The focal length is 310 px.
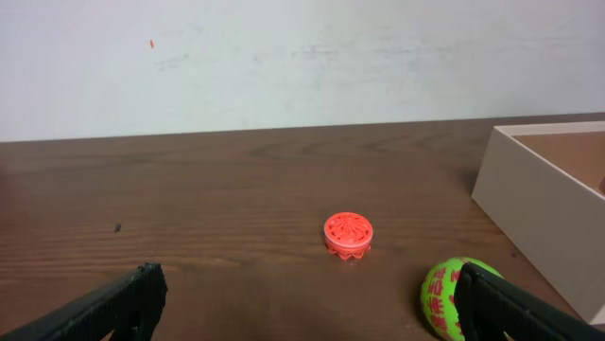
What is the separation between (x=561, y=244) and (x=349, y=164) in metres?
0.286

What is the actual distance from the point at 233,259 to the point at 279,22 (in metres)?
0.399

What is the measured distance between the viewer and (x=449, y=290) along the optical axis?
0.223 m

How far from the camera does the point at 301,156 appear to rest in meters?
0.516

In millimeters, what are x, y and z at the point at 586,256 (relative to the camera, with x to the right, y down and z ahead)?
(227, 69, 246)

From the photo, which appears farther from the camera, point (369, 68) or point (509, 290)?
point (369, 68)

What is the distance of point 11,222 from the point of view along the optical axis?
1.276ft

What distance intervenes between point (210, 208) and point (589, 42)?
74.6 centimetres

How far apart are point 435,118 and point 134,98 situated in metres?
0.594

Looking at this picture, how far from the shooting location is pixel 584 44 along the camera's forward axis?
0.579 metres

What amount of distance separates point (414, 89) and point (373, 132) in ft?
0.383

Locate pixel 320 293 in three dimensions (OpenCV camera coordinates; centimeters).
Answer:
(1.4, 11.5, 29.0)

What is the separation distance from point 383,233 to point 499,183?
5.67 inches

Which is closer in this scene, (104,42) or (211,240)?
(211,240)

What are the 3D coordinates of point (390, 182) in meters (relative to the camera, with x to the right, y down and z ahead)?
(0.124, 0.016, 0.447)

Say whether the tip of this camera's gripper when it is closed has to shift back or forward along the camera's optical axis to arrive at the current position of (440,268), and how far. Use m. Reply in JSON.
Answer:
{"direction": "forward", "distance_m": 0.148}

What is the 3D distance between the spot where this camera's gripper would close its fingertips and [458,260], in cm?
19.3

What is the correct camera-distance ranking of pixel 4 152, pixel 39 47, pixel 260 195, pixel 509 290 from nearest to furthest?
1. pixel 509 290
2. pixel 260 195
3. pixel 39 47
4. pixel 4 152

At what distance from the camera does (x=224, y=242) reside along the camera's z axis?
13.80 inches

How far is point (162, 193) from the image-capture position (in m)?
0.435

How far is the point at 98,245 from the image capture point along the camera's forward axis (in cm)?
34.9

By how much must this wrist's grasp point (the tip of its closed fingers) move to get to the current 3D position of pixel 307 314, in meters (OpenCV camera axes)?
(0.003, 0.093, 0.177)

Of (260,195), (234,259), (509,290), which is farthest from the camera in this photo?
(260,195)

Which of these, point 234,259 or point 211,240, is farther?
point 211,240

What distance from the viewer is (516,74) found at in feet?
1.965

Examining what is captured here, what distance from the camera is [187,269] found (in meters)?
0.316

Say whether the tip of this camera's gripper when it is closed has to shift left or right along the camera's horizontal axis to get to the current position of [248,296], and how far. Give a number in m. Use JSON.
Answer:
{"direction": "left", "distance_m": 0.053}
